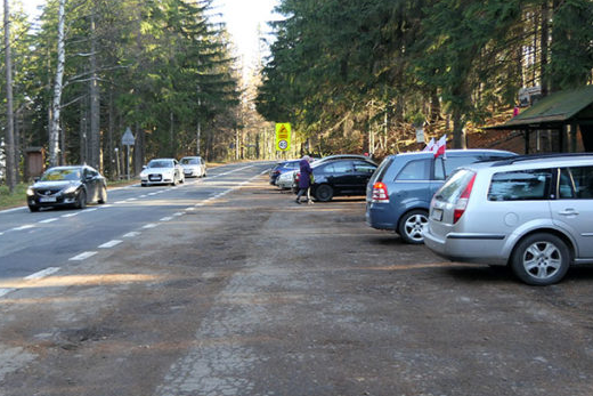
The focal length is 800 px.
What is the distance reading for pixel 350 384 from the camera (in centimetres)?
603

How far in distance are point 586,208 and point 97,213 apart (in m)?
17.5

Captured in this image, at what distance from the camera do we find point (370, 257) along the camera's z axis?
14.2 meters

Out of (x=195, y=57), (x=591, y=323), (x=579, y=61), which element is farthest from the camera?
(x=195, y=57)

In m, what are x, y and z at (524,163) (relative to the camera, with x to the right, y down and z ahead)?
(3.00, -0.43, 11.16)

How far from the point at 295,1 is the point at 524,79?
21.4 m

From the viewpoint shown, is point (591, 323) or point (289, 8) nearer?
point (591, 323)

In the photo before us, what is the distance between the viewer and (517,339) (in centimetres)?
763

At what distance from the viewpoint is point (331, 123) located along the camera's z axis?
56.2 meters

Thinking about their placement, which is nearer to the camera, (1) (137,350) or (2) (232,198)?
(1) (137,350)

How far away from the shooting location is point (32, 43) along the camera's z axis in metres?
59.9

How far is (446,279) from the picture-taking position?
11.6 metres

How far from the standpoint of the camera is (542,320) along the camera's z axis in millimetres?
8556

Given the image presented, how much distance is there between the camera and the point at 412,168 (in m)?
16.3

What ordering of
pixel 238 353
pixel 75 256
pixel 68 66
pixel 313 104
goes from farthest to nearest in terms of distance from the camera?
pixel 68 66
pixel 313 104
pixel 75 256
pixel 238 353

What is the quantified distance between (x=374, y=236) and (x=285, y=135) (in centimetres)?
4615

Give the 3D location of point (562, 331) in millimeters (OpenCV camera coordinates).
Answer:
(2554, 1299, 7985)

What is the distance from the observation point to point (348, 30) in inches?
1296

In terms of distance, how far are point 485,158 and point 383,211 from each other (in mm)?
2198

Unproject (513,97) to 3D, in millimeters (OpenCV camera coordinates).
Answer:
(6624, -3039, 25948)

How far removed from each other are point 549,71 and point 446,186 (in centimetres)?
776

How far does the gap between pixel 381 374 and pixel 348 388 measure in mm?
493

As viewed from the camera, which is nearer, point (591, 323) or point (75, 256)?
point (591, 323)
